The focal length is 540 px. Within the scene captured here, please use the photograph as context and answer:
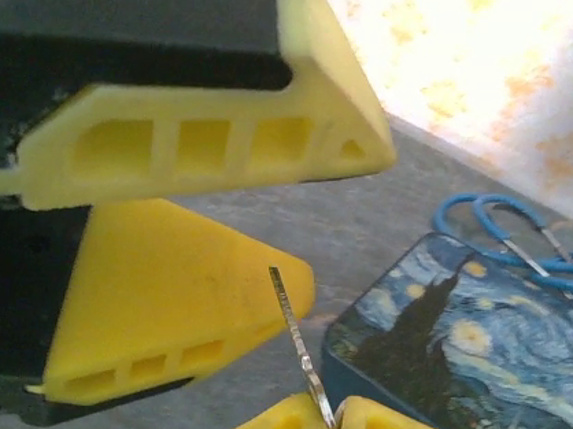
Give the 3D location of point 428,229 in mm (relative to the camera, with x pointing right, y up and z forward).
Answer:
(126, -13, 464)

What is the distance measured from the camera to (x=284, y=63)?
0.226ft

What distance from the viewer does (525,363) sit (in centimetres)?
26.7

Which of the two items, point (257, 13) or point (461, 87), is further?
point (461, 87)

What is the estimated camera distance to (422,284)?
304 millimetres

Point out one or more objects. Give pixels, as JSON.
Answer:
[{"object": "key", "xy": [300, 346]}]

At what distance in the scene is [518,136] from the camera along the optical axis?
546 millimetres

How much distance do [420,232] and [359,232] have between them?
5.5cm

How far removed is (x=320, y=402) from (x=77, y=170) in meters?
0.050

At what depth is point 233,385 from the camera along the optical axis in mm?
327

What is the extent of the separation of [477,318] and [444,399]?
59 mm

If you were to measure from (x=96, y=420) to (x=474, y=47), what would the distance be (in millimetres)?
478

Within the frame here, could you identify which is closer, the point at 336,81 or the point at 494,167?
the point at 336,81

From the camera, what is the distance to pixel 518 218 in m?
0.466

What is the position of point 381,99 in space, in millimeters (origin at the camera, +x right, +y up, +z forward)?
(116, 139, 641)

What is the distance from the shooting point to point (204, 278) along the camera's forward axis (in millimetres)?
128

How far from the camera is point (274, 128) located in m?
0.081

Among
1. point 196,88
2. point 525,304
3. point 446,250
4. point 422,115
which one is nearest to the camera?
point 196,88
